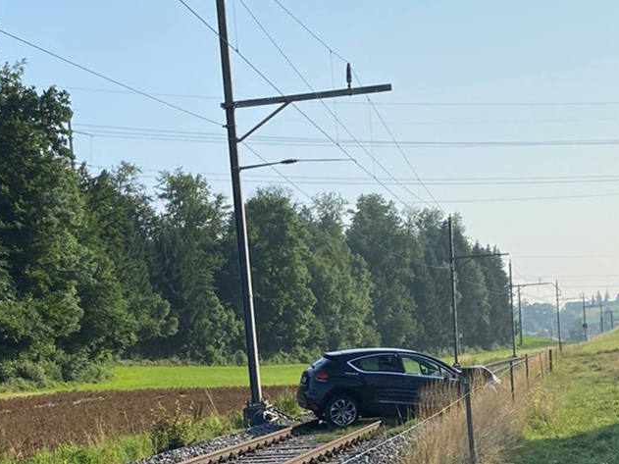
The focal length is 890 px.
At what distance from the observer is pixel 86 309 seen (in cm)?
6160

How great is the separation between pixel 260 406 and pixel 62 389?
34.9m

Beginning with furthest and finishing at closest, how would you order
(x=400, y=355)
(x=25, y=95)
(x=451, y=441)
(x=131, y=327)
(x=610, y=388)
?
(x=131, y=327)
(x=25, y=95)
(x=610, y=388)
(x=400, y=355)
(x=451, y=441)

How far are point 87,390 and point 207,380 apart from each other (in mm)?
10427

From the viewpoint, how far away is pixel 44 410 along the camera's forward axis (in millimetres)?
31852

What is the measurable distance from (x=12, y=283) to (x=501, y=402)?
138 ft

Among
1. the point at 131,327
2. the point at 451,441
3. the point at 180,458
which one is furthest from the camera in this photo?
the point at 131,327

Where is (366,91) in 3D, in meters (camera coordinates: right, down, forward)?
(1.29, -3.18, 20.05)

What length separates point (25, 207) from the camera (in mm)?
54248

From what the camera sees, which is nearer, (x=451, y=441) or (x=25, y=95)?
(x=451, y=441)

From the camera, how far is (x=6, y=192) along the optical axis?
2091 inches

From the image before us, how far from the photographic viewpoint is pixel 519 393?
19.6 meters

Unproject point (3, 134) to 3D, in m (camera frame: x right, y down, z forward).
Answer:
(-18.36, -5.83, 53.32)

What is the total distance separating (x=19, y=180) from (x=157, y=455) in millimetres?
40737

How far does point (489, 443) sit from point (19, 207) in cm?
4482

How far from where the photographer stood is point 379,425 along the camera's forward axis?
1950cm

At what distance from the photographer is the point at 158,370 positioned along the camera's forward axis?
69.4 m

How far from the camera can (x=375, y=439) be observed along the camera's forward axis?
17612 mm

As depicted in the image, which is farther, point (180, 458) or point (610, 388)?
point (610, 388)

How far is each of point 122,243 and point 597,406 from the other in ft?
198

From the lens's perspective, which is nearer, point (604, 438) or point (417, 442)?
point (417, 442)

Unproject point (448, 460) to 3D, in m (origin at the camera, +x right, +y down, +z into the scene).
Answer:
(1.91, 3.14, 12.13)

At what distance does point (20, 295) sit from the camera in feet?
175
